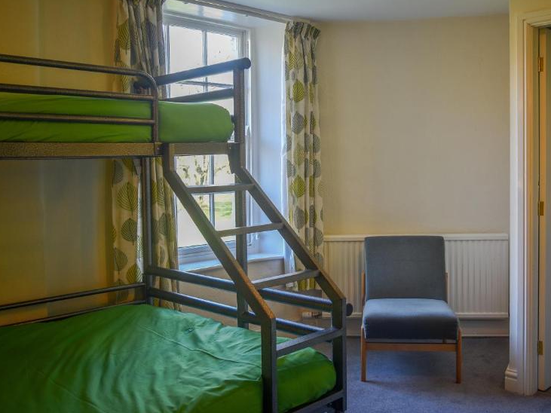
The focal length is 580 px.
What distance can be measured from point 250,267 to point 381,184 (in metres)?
1.25

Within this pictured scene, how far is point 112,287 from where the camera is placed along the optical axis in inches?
126

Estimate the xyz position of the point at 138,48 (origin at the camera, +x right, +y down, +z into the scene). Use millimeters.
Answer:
(-794, -917, 3362)

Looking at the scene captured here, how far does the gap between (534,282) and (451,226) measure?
123cm

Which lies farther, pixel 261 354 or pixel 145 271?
pixel 145 271

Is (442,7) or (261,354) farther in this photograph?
(442,7)

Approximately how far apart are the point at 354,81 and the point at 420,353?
6.95ft

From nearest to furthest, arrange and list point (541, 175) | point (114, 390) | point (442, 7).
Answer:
point (114, 390) → point (541, 175) → point (442, 7)

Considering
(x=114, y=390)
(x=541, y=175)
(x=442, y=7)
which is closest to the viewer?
(x=114, y=390)

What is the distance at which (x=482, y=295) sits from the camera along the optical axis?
14.3ft

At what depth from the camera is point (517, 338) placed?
11.1 ft

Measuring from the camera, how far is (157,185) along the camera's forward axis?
135 inches

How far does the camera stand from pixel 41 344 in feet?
8.53

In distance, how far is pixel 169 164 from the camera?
2.63m

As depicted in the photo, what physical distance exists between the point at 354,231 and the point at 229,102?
55.5 inches

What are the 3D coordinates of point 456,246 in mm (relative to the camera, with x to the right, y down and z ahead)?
(1380, 301, 4372)

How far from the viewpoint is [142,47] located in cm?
339

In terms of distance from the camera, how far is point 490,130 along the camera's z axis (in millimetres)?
4444

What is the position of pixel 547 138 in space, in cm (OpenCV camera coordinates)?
(160, -40, 334)

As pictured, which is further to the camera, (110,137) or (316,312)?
(316,312)

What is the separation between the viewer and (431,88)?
14.8 feet

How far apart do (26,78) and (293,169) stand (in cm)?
194

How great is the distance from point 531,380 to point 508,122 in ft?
6.62
